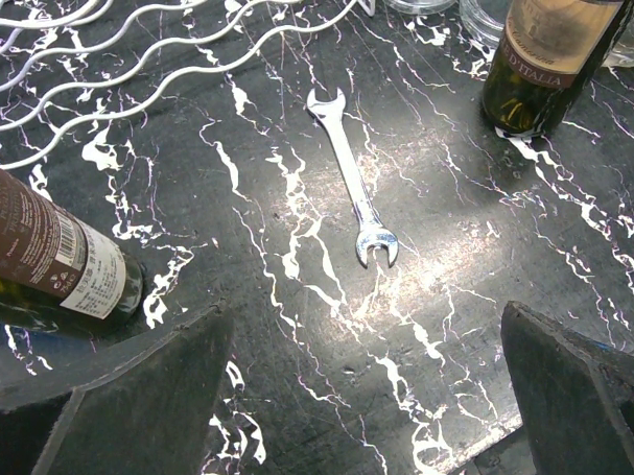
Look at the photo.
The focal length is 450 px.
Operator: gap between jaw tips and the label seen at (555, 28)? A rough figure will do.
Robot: 9 inches
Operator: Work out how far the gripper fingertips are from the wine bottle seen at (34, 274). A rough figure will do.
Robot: 8 inches
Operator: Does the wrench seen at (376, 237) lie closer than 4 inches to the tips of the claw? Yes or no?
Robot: no
